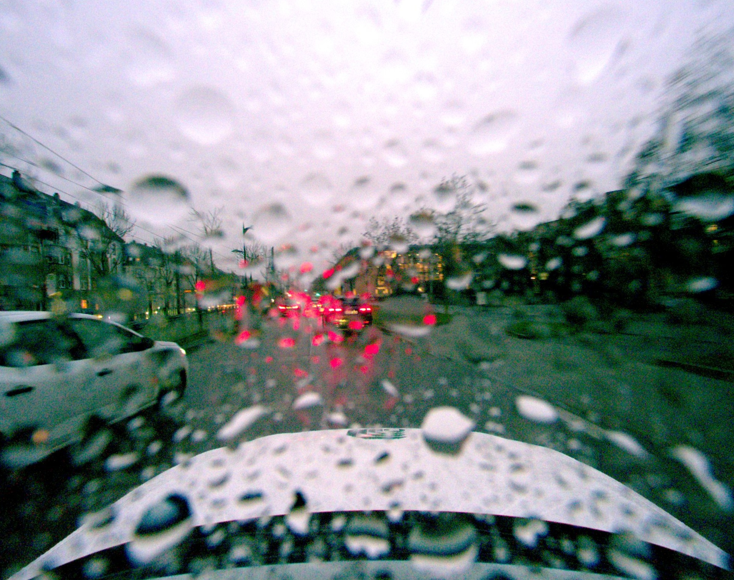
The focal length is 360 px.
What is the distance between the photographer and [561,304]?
2390 cm

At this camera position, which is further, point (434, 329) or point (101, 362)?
point (434, 329)

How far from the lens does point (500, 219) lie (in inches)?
715

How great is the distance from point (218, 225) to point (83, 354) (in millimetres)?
15429

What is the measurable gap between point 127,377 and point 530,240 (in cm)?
2611

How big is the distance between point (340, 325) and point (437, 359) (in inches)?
221

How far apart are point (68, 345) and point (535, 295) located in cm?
3027

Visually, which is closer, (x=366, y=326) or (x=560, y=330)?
(x=560, y=330)

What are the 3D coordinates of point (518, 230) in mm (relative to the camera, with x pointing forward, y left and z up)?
(28145, -11999, 4628)

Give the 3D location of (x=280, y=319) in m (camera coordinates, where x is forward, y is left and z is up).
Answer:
(31.45, 7.56, -2.57)

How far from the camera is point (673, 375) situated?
583 centimetres

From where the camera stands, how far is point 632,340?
29.7 feet

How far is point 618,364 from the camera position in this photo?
6.75 m

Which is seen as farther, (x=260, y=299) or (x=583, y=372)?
(x=260, y=299)

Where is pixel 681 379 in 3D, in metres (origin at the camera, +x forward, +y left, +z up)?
(5.52, -4.92, -1.38)

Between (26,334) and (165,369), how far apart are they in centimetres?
156

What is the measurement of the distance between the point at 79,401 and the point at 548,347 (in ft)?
30.1

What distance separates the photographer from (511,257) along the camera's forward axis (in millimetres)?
33720

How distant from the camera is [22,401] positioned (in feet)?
9.57

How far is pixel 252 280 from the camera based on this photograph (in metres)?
29.7

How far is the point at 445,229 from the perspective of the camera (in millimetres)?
19382

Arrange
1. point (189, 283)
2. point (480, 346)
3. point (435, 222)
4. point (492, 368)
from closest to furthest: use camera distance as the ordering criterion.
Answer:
point (492, 368)
point (480, 346)
point (435, 222)
point (189, 283)

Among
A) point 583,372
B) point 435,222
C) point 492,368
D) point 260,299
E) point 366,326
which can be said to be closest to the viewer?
point 583,372
